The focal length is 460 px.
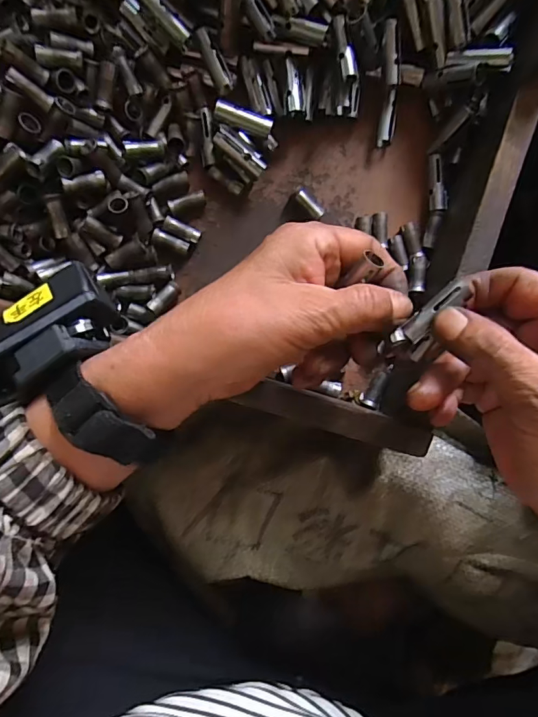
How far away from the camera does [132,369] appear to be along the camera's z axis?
0.652ft

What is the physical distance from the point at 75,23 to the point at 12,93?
0.207 ft

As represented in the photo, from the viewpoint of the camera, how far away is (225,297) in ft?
0.654

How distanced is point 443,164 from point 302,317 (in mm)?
188

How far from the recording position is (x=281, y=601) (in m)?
0.601

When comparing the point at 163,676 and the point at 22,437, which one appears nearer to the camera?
the point at 22,437

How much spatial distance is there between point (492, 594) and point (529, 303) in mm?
227

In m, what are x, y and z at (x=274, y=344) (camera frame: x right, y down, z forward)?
(0.002, -0.006, 0.197)

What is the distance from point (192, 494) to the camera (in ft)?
1.045

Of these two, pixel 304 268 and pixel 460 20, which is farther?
pixel 460 20

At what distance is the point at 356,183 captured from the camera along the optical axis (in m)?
0.314

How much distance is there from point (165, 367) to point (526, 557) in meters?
0.278

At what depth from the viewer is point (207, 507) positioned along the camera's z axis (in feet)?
1.043

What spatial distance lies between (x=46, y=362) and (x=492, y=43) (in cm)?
30.7

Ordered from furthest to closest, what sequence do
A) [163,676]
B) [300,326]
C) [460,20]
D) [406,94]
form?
[163,676] → [406,94] → [460,20] → [300,326]

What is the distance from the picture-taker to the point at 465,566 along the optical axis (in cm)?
31.4

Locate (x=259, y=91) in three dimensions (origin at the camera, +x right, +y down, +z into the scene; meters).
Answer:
(-0.006, -0.174, 0.299)

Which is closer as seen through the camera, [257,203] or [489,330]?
[489,330]

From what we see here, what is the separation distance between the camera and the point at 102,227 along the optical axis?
0.940 ft

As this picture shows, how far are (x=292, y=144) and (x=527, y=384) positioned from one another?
215 mm

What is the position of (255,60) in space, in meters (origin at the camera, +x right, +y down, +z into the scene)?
(-0.009, -0.193, 0.298)

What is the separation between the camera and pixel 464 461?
0.317m

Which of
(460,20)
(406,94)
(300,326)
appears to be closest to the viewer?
(300,326)
